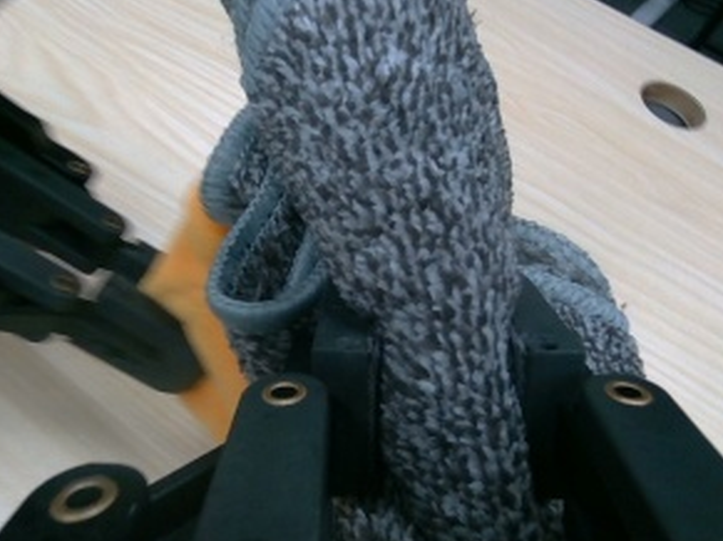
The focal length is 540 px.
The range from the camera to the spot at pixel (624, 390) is 7.2 cm.
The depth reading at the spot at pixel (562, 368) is 7.5 cm.
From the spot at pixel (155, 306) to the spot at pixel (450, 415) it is 10.0 cm.
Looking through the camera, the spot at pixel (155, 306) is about 14.7 cm away.
